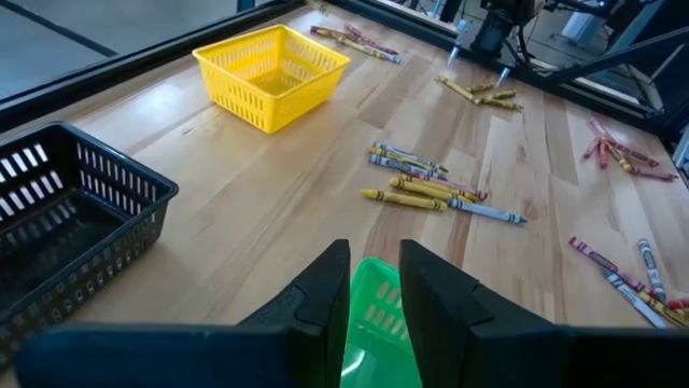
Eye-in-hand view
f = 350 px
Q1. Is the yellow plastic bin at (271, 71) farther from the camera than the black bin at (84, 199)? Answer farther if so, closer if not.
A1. farther

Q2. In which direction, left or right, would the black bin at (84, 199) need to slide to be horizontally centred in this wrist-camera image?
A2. right

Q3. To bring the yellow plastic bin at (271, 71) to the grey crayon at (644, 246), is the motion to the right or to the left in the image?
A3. right

